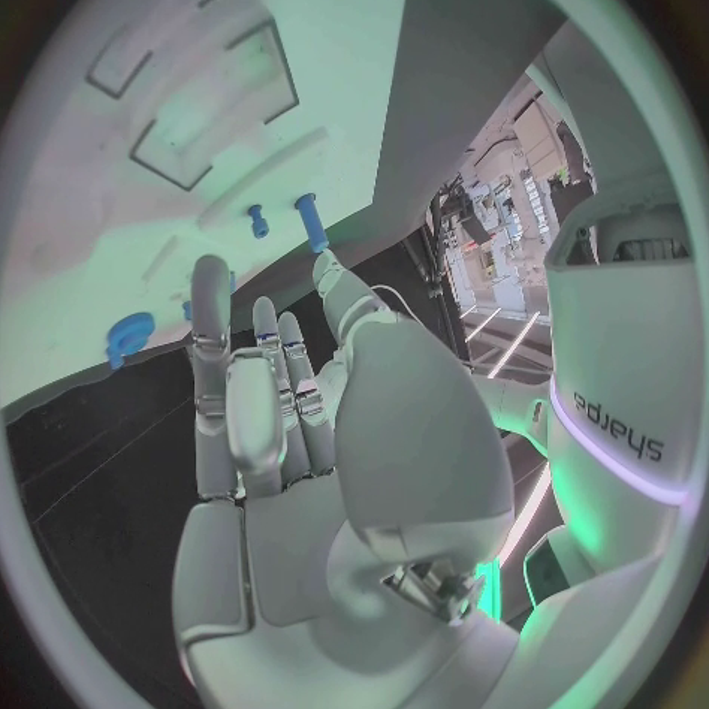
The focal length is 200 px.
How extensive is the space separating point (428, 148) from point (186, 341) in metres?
0.524

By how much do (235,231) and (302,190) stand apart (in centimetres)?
6.9

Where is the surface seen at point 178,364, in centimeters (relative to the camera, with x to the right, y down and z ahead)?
(-76.6, 3.4, 67.8)

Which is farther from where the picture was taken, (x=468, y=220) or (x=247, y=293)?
(x=468, y=220)

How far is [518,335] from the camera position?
311.4cm

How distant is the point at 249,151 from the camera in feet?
0.290

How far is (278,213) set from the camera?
0.555ft

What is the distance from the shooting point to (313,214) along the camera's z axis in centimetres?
16.5

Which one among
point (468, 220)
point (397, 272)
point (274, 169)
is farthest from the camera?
point (468, 220)

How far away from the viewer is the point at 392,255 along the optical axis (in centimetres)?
71.2

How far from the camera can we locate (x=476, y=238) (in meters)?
2.199

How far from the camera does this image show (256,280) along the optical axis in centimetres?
31.4

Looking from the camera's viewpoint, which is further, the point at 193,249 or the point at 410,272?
the point at 410,272

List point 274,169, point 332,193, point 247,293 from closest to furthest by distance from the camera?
point 274,169, point 332,193, point 247,293

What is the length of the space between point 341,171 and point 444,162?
184 mm

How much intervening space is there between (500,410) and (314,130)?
513 mm

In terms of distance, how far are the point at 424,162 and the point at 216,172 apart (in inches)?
9.74

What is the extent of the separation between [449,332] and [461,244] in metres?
2.840

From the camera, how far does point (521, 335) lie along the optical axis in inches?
120.99

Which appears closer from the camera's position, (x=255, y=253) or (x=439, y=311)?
(x=255, y=253)

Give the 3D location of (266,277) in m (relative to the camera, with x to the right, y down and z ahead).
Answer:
(-0.158, -0.112, 0.333)

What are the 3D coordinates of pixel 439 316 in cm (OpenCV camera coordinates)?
(32.6, -11.7, 73.3)

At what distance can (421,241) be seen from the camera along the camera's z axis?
0.738 m
